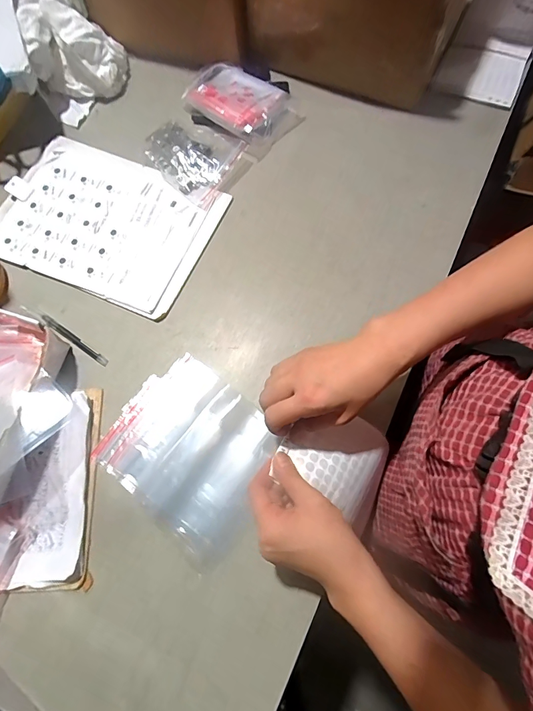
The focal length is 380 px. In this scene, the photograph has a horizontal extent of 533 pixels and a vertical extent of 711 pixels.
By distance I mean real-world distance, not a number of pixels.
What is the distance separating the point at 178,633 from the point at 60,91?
839 mm

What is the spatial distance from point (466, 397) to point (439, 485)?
84 millimetres

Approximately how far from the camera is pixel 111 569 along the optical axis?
0.413m

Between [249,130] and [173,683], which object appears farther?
[249,130]

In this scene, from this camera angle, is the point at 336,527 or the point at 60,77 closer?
the point at 336,527

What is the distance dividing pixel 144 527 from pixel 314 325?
1.047ft

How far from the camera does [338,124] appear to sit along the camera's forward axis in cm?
61.7

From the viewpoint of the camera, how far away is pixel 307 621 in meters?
0.391

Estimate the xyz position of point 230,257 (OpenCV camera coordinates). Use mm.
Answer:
(-52, -141, 543)

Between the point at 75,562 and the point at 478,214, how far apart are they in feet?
3.140

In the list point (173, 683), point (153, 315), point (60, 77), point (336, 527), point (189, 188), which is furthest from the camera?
point (60, 77)

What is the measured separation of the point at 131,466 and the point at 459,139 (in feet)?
2.231

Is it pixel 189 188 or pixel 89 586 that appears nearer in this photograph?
pixel 89 586

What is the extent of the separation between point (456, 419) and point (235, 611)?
30.4cm

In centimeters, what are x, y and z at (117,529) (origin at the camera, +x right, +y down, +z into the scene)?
(-16.8, 19.6, 42.4)

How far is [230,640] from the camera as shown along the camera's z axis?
39.5 cm

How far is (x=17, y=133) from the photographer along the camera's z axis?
2.049 feet

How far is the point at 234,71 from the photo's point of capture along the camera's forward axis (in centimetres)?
64.1

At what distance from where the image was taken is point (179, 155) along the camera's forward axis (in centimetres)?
57.5

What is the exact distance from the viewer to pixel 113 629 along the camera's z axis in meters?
0.396

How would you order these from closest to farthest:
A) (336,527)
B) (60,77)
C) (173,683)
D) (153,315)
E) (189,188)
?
(336,527)
(173,683)
(153,315)
(189,188)
(60,77)

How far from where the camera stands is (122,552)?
0.417 m

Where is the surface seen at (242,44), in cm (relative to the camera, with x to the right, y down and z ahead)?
(-4.4, -55.9, 67.8)
